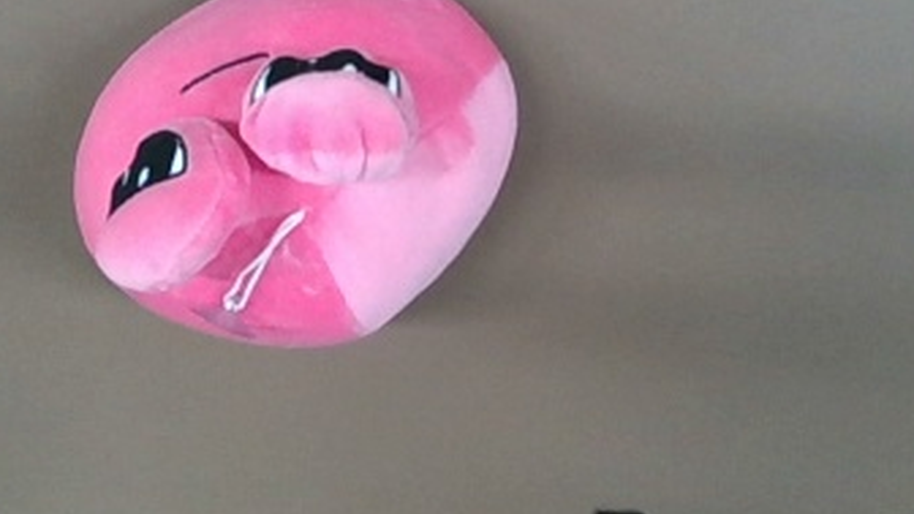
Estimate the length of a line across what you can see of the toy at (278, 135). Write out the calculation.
Physical span ≈ 14.4 cm
Opposite edges: (169, 26), (426, 283)
Span in the image = √((426 - 169)² + (283 - 26)²) = 363 px
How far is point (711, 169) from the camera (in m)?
0.516
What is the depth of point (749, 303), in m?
0.532
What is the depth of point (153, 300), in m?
0.411
